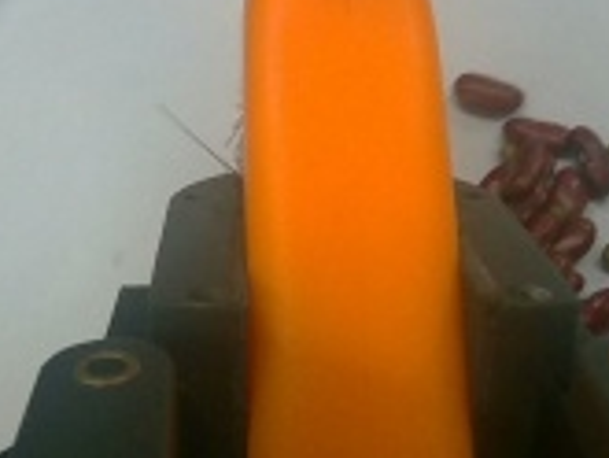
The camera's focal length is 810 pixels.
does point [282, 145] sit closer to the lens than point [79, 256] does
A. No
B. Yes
B.

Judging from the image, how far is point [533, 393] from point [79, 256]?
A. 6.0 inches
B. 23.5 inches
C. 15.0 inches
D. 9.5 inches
A.

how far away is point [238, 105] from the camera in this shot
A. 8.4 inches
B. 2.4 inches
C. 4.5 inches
A.

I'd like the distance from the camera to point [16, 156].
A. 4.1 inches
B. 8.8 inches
B.

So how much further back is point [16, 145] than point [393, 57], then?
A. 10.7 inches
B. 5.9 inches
B.

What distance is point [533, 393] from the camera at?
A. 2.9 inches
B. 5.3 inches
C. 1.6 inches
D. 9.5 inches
A.

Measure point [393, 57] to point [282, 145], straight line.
0.6 inches

